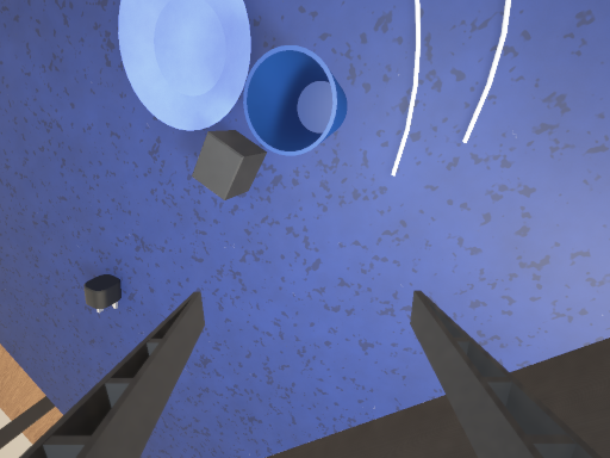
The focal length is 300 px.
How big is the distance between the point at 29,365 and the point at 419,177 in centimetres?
95.5

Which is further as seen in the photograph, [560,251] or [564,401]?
[564,401]

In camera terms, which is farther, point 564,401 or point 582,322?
point 564,401

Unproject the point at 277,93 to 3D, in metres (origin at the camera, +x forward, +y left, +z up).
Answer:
(0.258, 0.024, 0.116)

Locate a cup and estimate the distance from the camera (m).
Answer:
(292, 100), 0.282 m

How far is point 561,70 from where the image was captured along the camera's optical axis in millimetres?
220

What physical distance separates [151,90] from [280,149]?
8.09 inches

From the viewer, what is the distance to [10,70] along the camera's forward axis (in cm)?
42.2

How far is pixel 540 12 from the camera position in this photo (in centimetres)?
21.4

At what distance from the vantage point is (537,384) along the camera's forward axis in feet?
1.569

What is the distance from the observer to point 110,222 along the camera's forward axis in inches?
17.69

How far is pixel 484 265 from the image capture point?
282 millimetres

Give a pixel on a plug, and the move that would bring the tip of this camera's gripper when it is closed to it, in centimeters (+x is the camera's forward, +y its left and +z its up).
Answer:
(103, 291), offset (33.4, 30.4, -6.3)

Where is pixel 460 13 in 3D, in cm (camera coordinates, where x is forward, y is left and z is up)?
(23.0, -11.9, 16.5)

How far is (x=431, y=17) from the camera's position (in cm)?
23.7

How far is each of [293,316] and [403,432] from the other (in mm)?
411

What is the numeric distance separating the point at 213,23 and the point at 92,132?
0.776 feet

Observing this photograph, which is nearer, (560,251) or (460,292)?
(560,251)

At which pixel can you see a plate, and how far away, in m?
(185,57), 0.318 m

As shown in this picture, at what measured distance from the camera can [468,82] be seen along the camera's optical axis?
24.2 centimetres

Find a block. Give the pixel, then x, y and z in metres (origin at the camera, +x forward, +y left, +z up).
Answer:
(228, 163), at (0.287, 0.073, 0.062)
